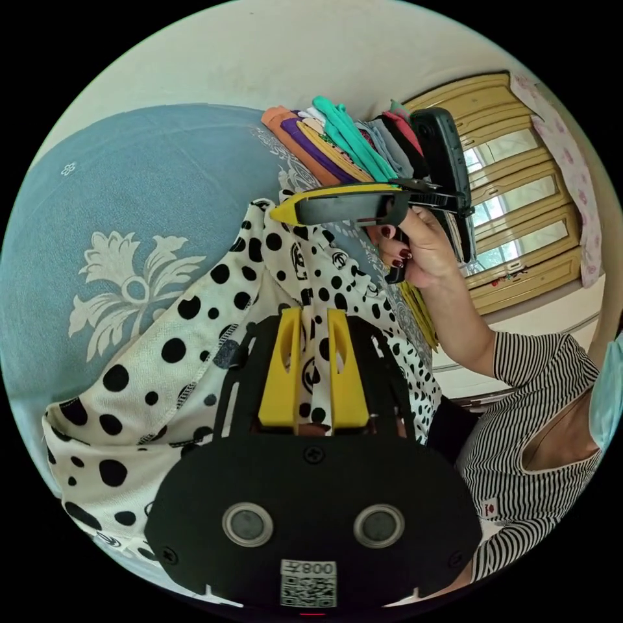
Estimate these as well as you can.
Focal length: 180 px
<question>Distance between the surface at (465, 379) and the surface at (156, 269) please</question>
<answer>341.7 centimetres.</answer>
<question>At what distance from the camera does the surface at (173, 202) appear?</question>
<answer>16.9 centimetres.</answer>
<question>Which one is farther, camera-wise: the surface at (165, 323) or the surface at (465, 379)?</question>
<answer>The surface at (465, 379).</answer>
